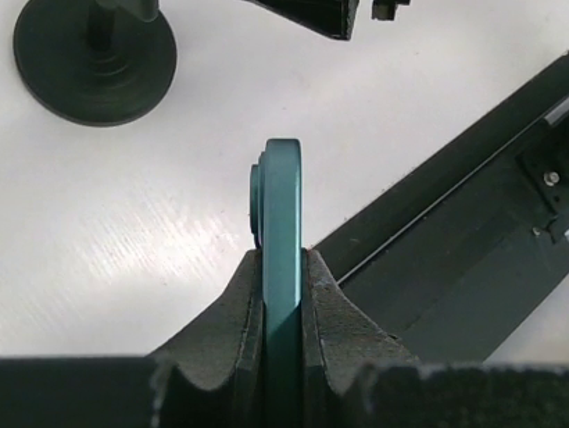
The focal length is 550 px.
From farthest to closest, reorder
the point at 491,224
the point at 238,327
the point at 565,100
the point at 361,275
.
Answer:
1. the point at 565,100
2. the point at 491,224
3. the point at 361,275
4. the point at 238,327

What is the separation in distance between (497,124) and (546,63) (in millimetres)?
98

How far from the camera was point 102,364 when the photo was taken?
1.37 inches

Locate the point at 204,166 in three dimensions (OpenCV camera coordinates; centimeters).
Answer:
(-6.0, -3.6, 41.3)

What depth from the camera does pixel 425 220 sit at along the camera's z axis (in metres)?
0.472

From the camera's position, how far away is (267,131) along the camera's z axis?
1.426 ft

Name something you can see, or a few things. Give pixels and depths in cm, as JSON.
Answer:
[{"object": "stand", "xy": [96, 50], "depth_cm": 37.9}, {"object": "phone", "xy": [285, 220], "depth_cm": 11.2}]

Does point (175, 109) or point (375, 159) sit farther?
point (375, 159)

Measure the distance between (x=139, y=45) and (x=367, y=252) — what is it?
24.0cm

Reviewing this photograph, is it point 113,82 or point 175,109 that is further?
point 175,109

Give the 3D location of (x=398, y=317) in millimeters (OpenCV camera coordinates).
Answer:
(94, 84, 447)

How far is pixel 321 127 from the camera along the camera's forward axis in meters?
0.451

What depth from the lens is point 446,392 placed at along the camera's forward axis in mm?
33

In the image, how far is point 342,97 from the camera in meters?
0.462

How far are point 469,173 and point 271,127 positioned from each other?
7.75 inches

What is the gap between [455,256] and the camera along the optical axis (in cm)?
47.5

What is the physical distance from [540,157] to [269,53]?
279mm

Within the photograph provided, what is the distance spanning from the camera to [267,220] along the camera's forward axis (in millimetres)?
112
